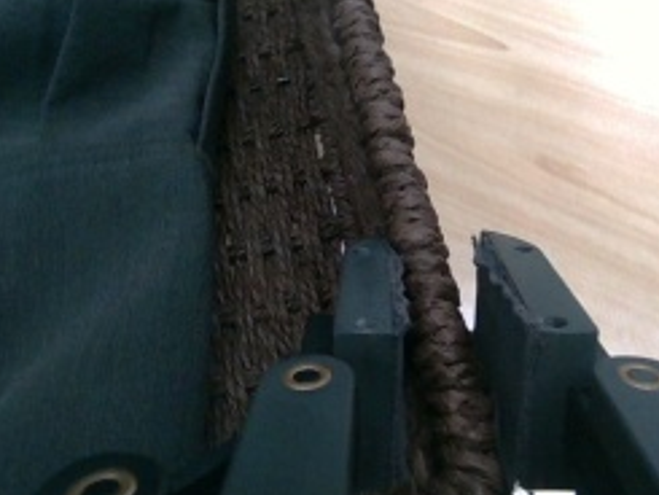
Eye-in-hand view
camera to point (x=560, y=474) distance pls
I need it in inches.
approximately 3.0 in
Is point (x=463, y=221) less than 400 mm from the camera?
yes
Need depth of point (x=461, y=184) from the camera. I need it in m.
approximately 0.237 m
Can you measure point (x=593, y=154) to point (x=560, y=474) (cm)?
approximately 19.1 cm
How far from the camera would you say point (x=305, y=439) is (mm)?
approximately 62 mm
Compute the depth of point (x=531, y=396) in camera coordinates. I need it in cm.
approximately 7.5 cm
